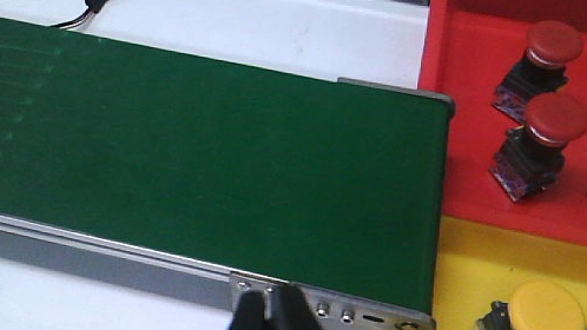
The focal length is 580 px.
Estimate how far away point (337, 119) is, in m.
0.374
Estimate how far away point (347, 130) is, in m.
0.369
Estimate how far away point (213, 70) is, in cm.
39.4
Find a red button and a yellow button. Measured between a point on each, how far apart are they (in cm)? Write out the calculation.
Red button: at (555, 41), depth ≈ 40.0 cm
Yellow button: at (547, 318), depth ≈ 29.4 cm
Gap in the image plane ≈ 17.3 cm
Depth gap = 40.0 - 29.4 = 10.6 cm
Straight-line distance = sqrt(gap in the image plane^2 + depth gap^2) = sqrt(17.3^2 + 10.6^2) = 20.3 cm
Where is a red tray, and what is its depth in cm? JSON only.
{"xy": [485, 10], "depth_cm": 51.5}
